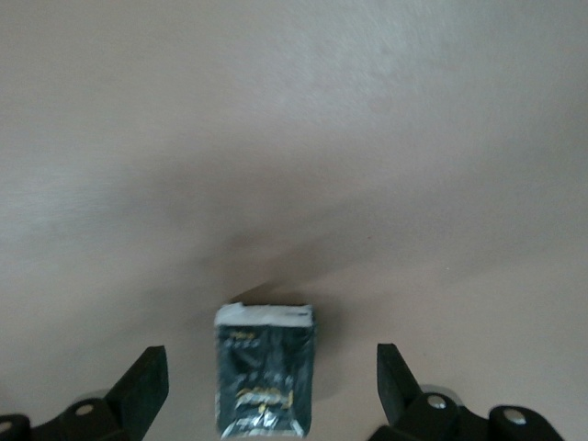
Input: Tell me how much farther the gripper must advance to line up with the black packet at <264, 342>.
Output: 25 mm
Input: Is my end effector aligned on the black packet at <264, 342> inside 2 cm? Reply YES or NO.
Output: YES
